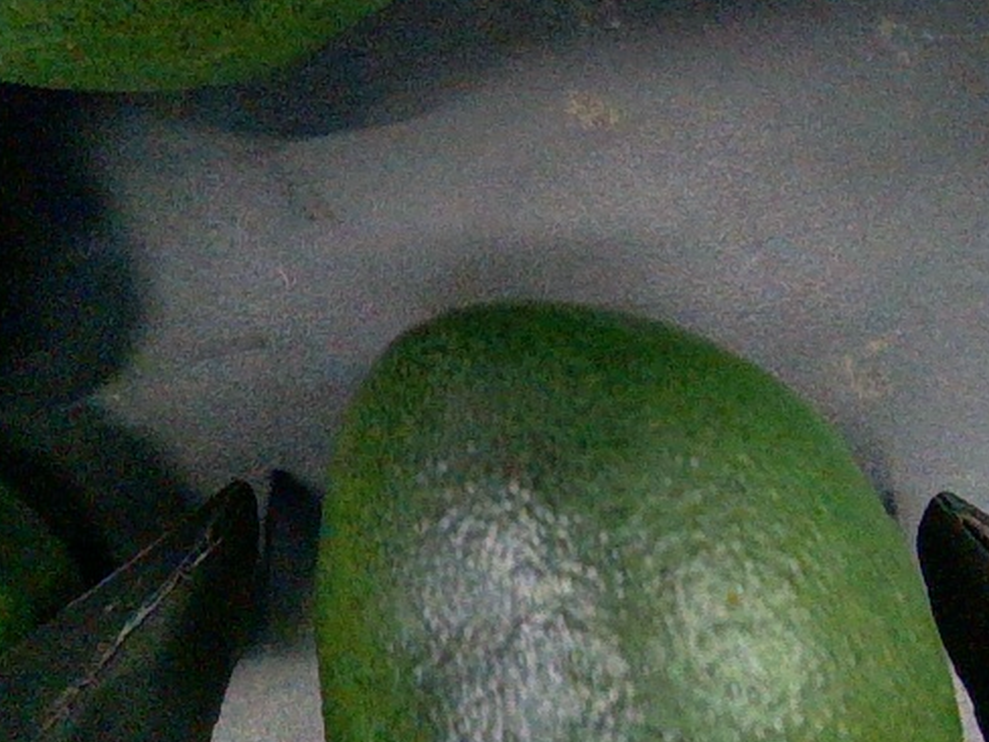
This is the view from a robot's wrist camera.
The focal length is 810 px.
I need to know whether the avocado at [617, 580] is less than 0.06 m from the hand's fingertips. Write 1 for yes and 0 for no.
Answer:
1
